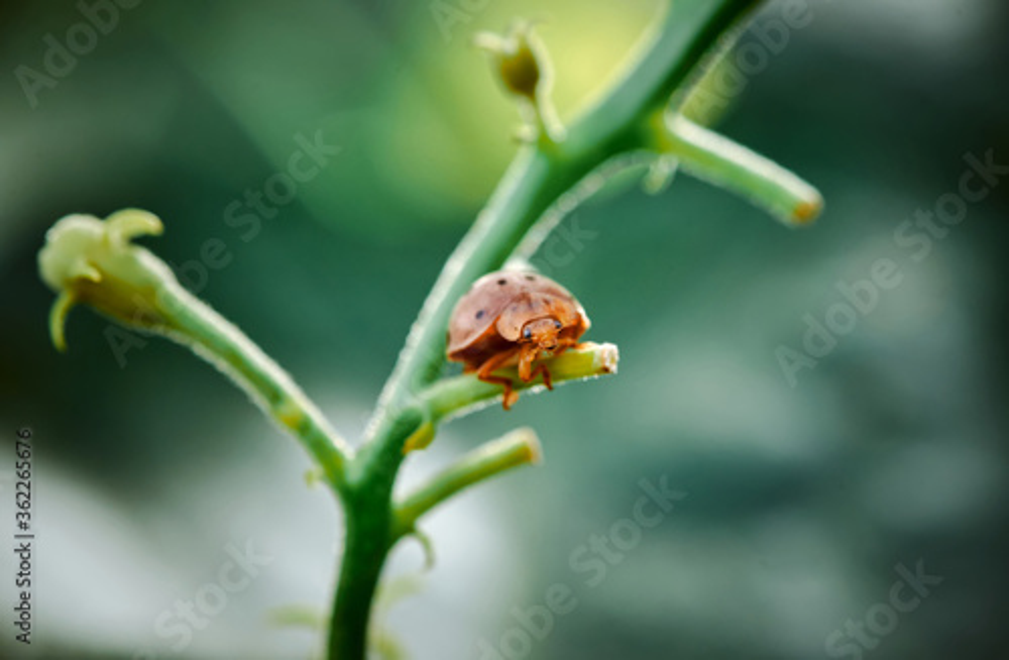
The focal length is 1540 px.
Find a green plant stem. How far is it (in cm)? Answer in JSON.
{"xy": [255, 378], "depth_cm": 7.2}
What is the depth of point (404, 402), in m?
0.070
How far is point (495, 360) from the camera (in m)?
0.066
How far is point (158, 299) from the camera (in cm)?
7.3
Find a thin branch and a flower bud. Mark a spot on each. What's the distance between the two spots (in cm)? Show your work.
Thin branch: at (172, 315), depth: about 7.3 cm
Flower bud: at (105, 271), depth: about 7.2 cm
Gap across the image: about 0.4 cm
Depth gap = 7.3 - 7.2 = 0.1 cm
Straight-line distance = sqrt(gap across the image^2 + depth gap^2) = sqrt(0.4^2 + 0.1^2) = 0.4 cm
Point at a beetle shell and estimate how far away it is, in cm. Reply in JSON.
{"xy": [509, 313], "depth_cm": 6.5}
